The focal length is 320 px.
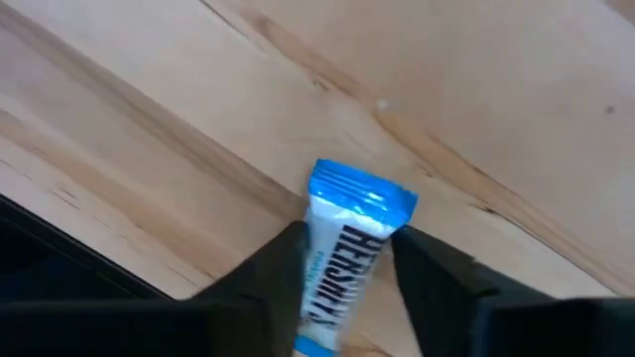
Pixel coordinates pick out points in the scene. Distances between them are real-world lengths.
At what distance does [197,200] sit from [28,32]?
0.075 m

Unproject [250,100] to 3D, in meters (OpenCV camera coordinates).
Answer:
(-0.022, -0.023, 0.095)

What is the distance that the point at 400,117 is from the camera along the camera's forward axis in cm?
8.7

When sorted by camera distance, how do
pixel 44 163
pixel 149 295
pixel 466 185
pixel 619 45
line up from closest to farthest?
pixel 619 45 → pixel 466 185 → pixel 44 163 → pixel 149 295

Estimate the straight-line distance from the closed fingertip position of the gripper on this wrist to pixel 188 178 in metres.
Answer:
0.062

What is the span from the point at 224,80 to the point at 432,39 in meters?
0.058

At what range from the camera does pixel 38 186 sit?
13.7 cm

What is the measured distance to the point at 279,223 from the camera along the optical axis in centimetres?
11.4

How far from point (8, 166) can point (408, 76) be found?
0.542 ft

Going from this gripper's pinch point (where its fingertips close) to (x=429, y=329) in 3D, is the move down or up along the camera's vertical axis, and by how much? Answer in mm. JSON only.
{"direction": "down", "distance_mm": 18}

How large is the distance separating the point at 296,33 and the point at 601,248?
10.4cm

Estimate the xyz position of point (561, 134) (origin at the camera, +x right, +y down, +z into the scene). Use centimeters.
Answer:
(5.9, -1.1, 8.0)

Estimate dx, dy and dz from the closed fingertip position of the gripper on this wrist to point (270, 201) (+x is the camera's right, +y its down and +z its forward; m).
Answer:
(-0.029, -0.011, 0.002)

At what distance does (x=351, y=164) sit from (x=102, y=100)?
86 mm

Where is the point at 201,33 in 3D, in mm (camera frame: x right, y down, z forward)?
(-34, -41, 89)

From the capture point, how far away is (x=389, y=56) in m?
0.080

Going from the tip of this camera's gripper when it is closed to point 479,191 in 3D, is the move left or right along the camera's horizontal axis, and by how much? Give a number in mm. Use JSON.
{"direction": "right", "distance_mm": 34}

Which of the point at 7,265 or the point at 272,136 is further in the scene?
the point at 7,265

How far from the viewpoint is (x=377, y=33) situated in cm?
7.9

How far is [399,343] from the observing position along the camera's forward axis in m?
0.130

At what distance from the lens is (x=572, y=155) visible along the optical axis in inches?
3.19

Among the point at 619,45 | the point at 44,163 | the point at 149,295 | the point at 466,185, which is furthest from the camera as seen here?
the point at 149,295

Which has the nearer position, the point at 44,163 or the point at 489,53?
the point at 489,53

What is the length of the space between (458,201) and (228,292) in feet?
0.225

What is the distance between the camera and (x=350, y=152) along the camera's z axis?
95 mm

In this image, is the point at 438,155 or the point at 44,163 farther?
the point at 44,163

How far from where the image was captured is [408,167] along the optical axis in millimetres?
93
